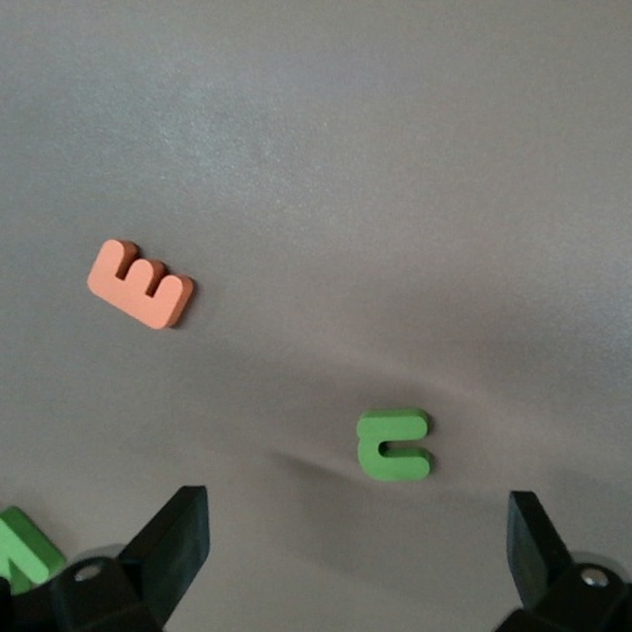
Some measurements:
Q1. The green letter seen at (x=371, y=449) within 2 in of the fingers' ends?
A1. yes

